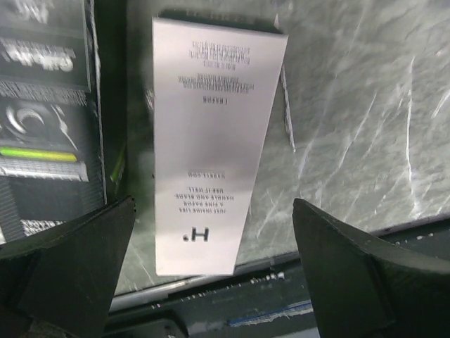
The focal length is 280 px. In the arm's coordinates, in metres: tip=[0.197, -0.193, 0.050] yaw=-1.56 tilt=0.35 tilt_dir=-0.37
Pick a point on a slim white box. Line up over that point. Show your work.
Slim white box: pixel (211, 141)
Spot straight below the gripper: (211, 191)
Gap right in the picture: about -0.001 m
Gap up in the picture: about 0.033 m
Picture right, in the arm's axes = (cos(yaw), sin(yaw)) = (cos(-1.56), sin(-1.56)) = (0.011, -1.000)
Picture up, in the arm's axes = (-sin(yaw), cos(yaw)) = (1.000, 0.011)
Move = gap right * picture right + gap up * picture up = -0.001 * (0.011, -1.000) + 0.033 * (1.000, 0.011) = (0.033, 0.001) m
Goal = tip + move = (0.197, -0.193) + (0.033, 0.001) = (0.230, -0.192) m
Length of the move = sqrt(0.033^2 + 0.001^2) = 0.033 m
Already lined up (within 0.02 m)? 0.033 >= 0.02, so no
